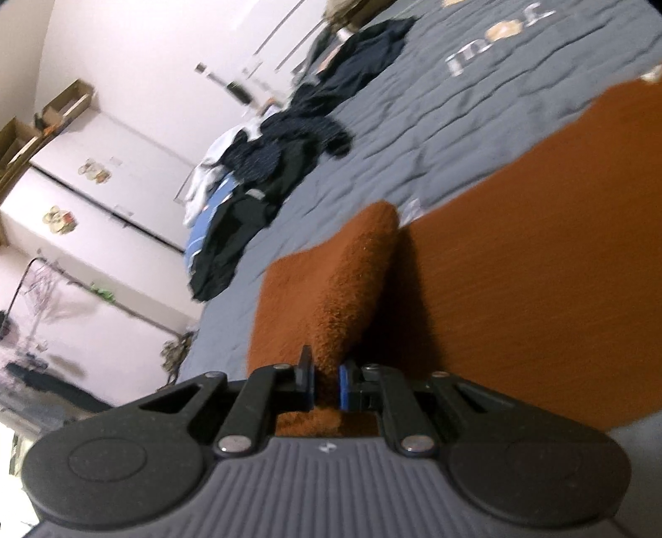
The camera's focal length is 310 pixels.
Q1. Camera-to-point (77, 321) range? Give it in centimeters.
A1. It's about 161.6 centimetres away.

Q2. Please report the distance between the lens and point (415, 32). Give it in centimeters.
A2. It's about 54.3 centimetres away.

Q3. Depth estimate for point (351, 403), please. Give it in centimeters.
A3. The depth is 9.5 centimetres.

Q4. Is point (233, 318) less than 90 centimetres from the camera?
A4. Yep

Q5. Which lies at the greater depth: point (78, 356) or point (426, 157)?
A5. Point (78, 356) is the more distant one.

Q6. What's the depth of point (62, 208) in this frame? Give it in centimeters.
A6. That's 141.1 centimetres.

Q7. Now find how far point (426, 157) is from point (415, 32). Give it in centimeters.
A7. Straight line: 49.4 centimetres.

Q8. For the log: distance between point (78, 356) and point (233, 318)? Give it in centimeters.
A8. They're about 193.3 centimetres apart.

